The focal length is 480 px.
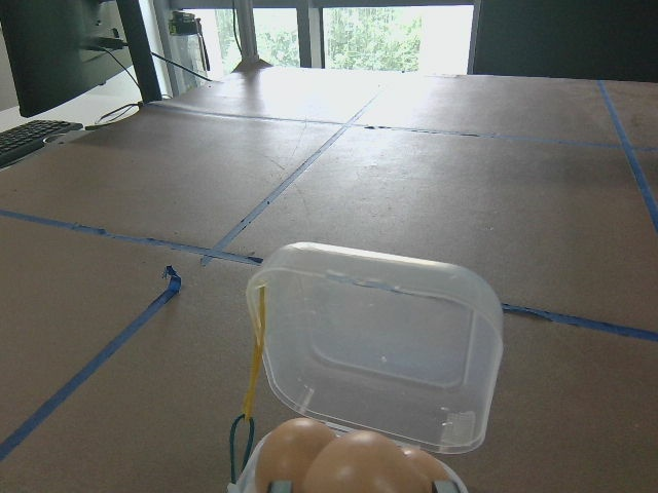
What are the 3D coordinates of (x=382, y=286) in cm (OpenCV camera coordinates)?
(2.0, 1.4, 18.0)

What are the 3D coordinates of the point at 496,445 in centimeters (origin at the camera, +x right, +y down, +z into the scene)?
(9.3, 10.9, 26.7)

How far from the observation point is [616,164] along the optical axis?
591 mm

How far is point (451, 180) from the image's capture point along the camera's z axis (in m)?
0.574

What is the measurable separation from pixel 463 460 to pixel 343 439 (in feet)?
0.414

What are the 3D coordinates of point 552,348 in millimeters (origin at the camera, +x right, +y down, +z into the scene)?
(153, 68, 329)

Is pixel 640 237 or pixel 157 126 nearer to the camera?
pixel 640 237

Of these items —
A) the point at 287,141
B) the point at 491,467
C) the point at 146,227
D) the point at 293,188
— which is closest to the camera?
the point at 491,467

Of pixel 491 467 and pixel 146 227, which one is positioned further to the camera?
pixel 146 227

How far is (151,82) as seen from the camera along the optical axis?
3.234 feet

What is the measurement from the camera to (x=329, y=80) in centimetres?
105.7

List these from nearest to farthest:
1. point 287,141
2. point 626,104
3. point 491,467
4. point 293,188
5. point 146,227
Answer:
point 491,467
point 146,227
point 293,188
point 287,141
point 626,104

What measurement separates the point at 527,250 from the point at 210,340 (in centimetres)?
28.9

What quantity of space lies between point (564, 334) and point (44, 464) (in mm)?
341

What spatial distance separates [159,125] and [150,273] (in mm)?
469

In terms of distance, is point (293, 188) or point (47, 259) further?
point (293, 188)

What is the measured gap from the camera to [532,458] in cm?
25.8

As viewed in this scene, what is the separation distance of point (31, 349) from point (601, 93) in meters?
0.950

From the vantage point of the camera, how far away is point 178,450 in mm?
272

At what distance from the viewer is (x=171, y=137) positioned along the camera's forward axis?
0.763 meters

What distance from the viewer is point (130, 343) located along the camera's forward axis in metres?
0.351

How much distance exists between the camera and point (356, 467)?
151 mm

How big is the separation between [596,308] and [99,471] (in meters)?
0.353
